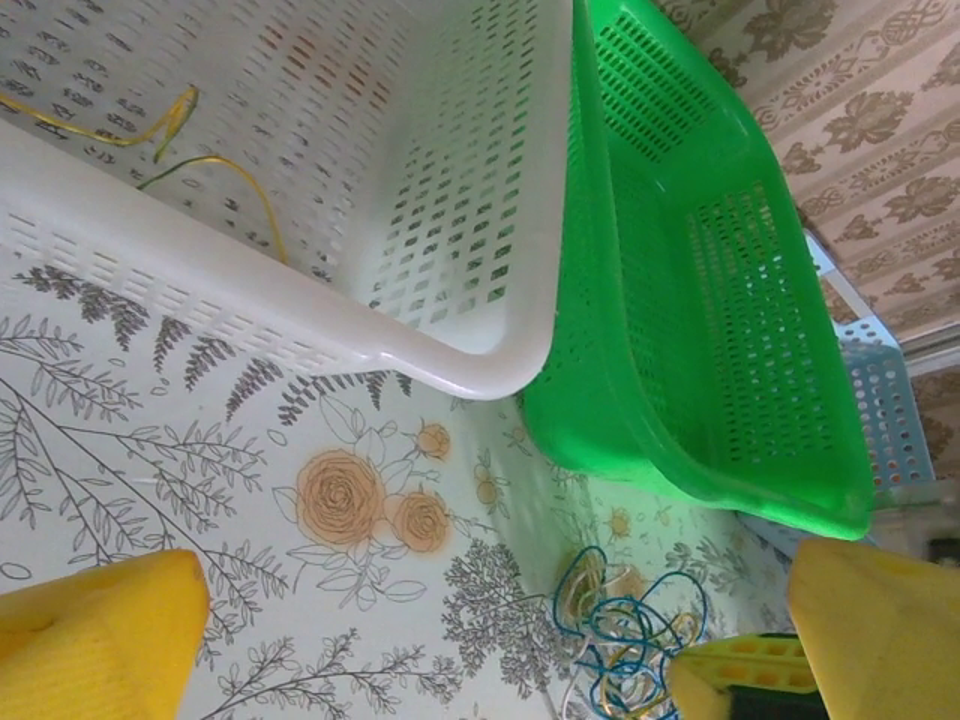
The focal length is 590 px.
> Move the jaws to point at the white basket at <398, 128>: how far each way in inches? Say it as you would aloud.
two inches left / two inches up
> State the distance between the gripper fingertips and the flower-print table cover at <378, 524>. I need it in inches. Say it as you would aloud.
seven inches
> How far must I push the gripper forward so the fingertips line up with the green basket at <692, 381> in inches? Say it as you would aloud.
thirteen inches
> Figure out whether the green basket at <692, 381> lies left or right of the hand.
right
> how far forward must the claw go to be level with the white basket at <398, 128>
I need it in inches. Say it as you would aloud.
eleven inches
